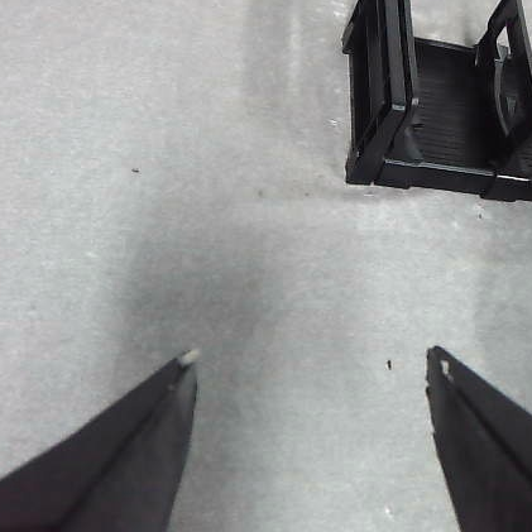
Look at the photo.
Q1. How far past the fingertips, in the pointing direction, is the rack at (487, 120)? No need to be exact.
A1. 29 cm.

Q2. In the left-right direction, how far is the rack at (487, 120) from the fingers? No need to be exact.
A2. 12 cm to the right.

